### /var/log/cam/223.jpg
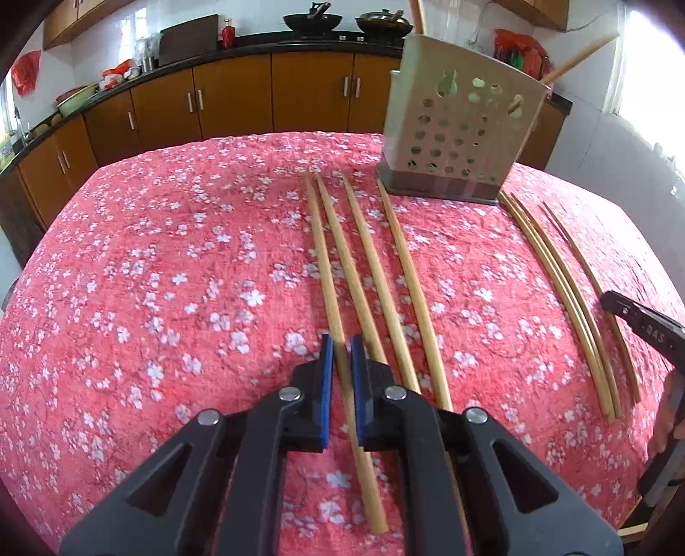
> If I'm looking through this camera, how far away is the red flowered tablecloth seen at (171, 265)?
Around 15.7 cm
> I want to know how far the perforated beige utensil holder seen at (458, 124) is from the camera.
Around 17.1 cm
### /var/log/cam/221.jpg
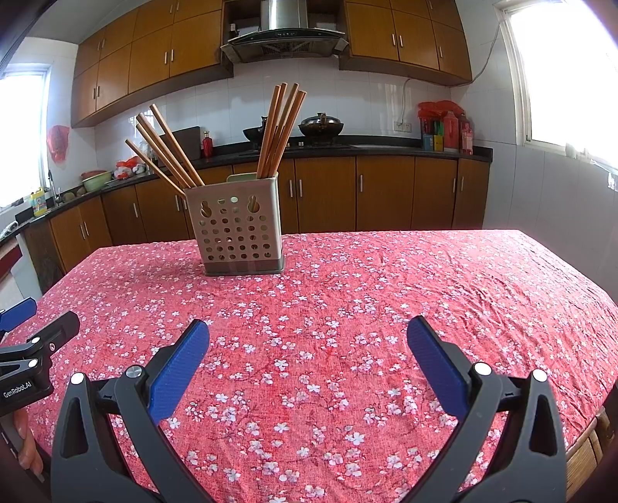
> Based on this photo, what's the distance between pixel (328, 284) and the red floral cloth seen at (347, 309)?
Around 6.2 cm
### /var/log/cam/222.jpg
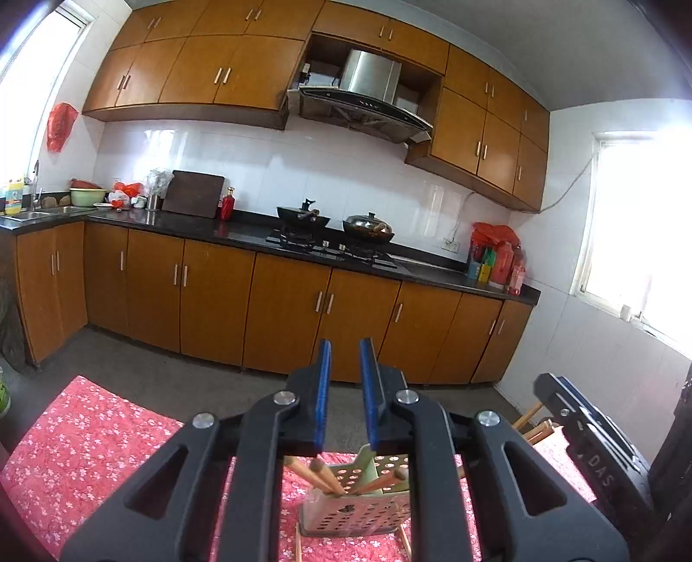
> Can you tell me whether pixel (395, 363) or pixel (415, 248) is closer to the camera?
Pixel (395, 363)
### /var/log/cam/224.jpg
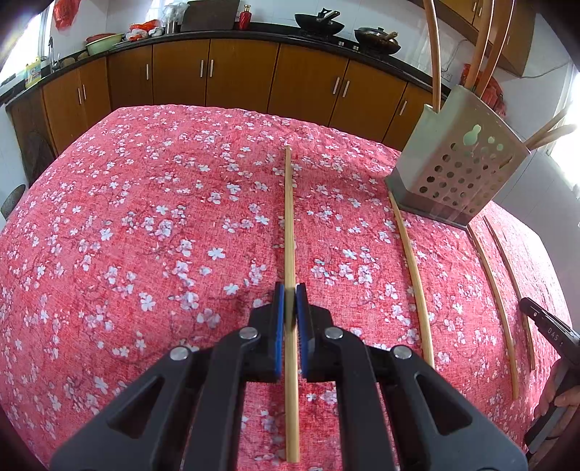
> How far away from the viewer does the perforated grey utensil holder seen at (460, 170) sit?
Around 16.7 cm
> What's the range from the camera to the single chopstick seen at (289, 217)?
Around 16.8 cm
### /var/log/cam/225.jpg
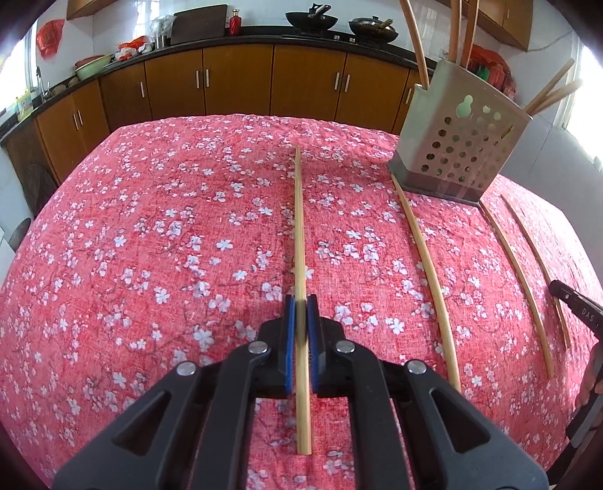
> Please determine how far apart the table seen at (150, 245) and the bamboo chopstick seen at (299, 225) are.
Around 11.3 cm
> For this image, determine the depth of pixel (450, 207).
Around 22.2 cm
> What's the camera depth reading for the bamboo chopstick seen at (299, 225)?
Around 16.6 cm
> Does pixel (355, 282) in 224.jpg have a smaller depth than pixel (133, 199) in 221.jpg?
Yes
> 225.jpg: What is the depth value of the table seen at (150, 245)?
Around 14.6 cm
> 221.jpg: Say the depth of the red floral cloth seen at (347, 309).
Around 27.9 cm
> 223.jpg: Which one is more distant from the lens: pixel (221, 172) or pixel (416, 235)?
Pixel (221, 172)
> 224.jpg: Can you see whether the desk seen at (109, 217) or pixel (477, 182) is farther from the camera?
Pixel (477, 182)
